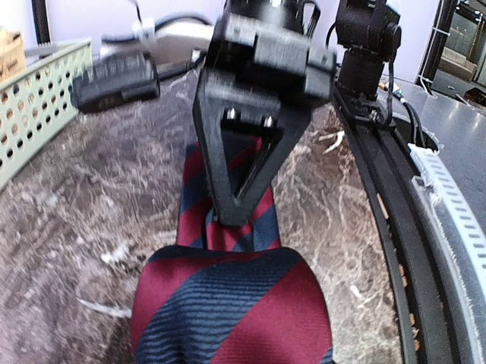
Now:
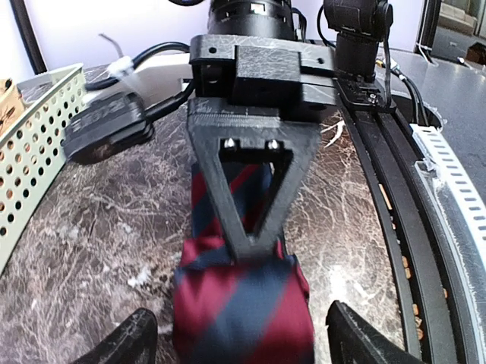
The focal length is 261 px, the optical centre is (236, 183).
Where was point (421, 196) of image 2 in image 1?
[418, 209]
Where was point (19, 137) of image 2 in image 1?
[15, 93]
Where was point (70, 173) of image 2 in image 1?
[58, 143]
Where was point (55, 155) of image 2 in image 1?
[47, 122]
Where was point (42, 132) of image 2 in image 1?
[39, 95]
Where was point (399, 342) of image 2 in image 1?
[395, 351]
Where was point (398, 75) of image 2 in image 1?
[399, 98]
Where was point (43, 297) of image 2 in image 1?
[5, 262]
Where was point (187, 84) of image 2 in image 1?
[197, 53]
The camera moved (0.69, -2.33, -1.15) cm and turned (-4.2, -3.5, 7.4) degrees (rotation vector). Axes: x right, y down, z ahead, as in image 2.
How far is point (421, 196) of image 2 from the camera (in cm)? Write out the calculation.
Match in image 1: (418, 209)
Lens distortion: too large to triangulate
Depth by eye ≈ 18.9 cm
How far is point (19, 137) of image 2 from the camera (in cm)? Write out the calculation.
Match in image 1: (15, 93)
Lens distortion: too large to triangulate
Depth by eye ≈ 17.7 cm
